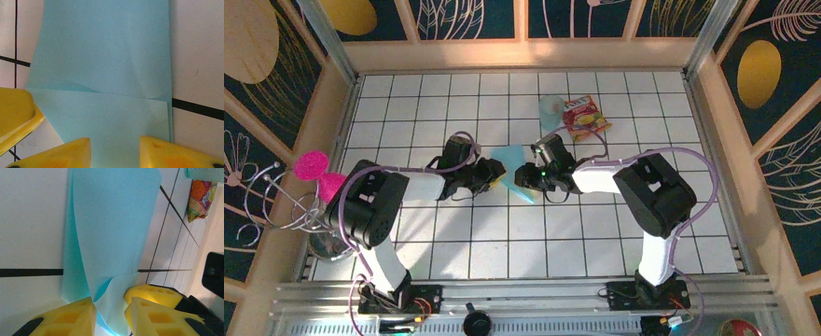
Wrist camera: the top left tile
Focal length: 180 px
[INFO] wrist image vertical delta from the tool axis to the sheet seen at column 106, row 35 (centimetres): up by 4.8
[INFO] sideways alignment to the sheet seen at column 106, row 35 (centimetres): left by 0.4
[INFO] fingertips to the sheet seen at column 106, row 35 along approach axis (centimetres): 3.6
